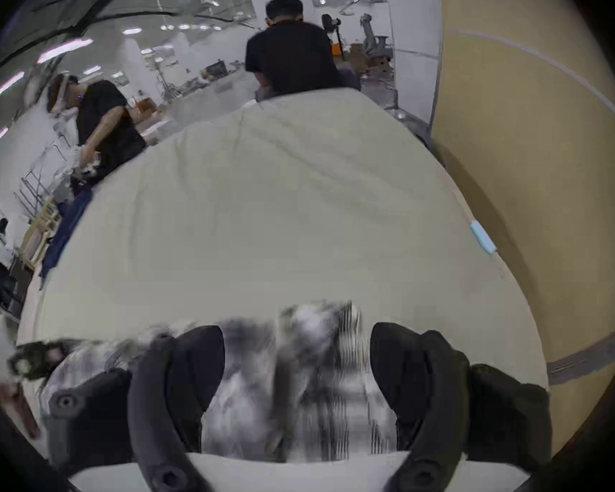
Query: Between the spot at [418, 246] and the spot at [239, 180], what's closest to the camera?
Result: the spot at [418, 246]
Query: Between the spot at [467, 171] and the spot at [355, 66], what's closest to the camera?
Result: the spot at [467, 171]
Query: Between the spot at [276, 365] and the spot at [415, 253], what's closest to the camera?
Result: the spot at [276, 365]
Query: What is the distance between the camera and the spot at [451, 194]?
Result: 23.6 cm
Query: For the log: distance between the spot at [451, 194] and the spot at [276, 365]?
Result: 29.8 cm
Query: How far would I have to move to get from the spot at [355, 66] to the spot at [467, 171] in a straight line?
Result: 351.9 cm
